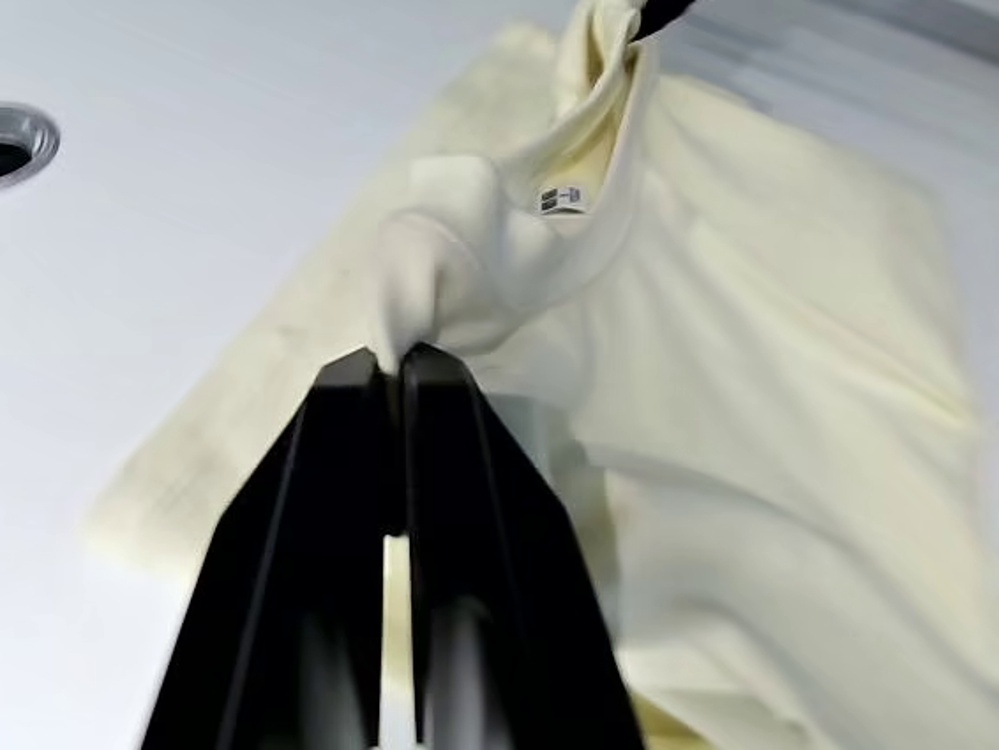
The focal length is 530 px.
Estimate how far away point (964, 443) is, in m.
0.185
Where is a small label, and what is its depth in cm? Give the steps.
Pixel: (565, 198)
Endpoints: (538, 201), (584, 199)
Apparent size = √((584 − 538)² + (201 − 199)²) = 46 px
True size ≈ 1.7 cm
Depth = focal length × true size ÷ apparent size = 530 × 1.7 ÷ 46 = 19.6 cm
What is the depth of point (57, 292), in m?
0.195
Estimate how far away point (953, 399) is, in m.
0.194
